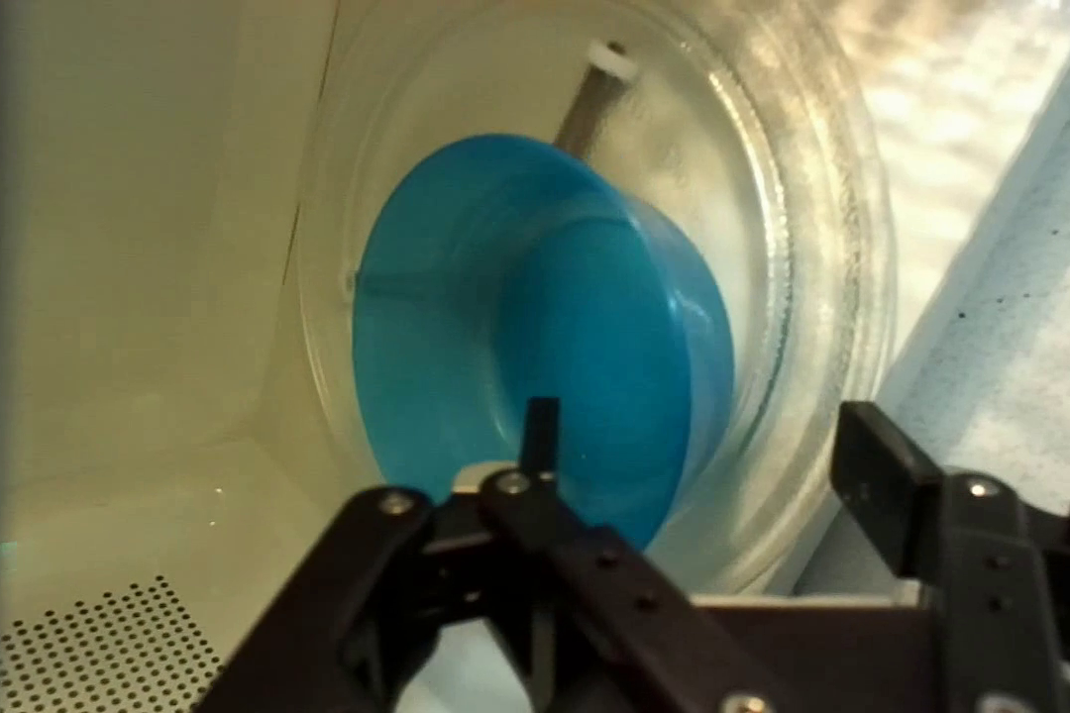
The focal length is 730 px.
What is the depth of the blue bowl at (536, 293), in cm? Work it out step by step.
Real span ≈ 12.0 cm
Opposite edges: (355, 288), (732, 378)
Apparent span = √((732 - 355)² + (378 - 288)²) = 388 px
Distance = focal length · real span / apparent span = 730 · 12.0 / 388 = 22.6 cm
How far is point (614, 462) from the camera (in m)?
0.227
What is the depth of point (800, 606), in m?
0.096
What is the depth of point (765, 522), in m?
0.205
